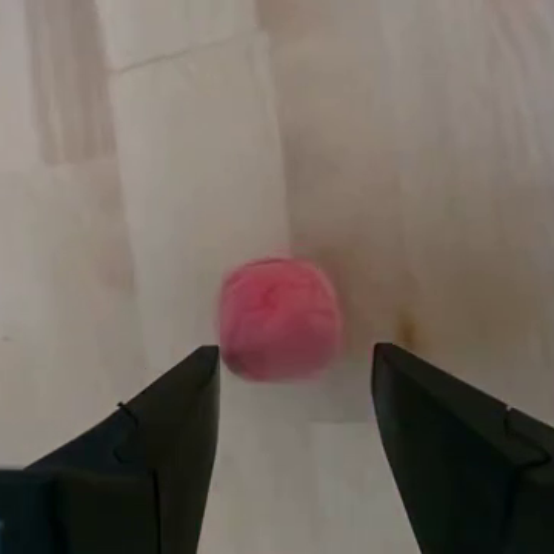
[INFO] the magenta ball fingertip range (inches): 0.5
